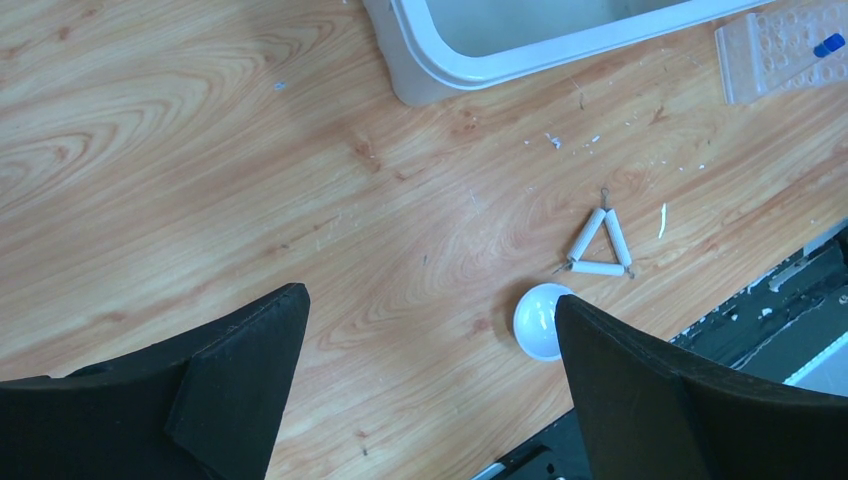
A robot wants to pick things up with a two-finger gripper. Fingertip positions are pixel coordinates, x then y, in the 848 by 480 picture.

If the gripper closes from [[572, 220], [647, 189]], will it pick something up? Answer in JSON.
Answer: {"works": false, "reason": "slips"}

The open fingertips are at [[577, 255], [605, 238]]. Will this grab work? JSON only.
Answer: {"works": false, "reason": "too_narrow"}

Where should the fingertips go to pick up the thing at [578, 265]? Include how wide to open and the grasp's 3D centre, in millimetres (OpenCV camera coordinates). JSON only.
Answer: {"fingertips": [[559, 261], [624, 233]], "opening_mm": 73, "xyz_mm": [146, 3, 391]}

